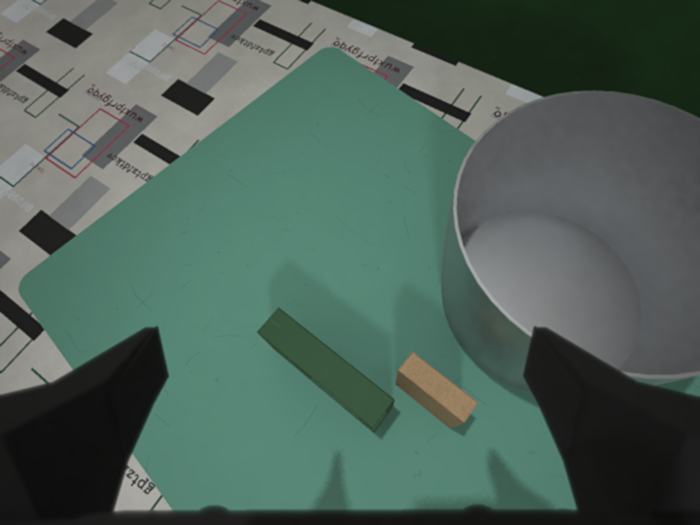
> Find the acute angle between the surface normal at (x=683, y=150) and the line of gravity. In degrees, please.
88
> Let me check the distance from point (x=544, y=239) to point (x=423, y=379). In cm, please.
18.3
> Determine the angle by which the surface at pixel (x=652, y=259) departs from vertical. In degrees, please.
6
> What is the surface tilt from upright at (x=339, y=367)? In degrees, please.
90
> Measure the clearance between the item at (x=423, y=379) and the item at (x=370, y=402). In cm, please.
1.5
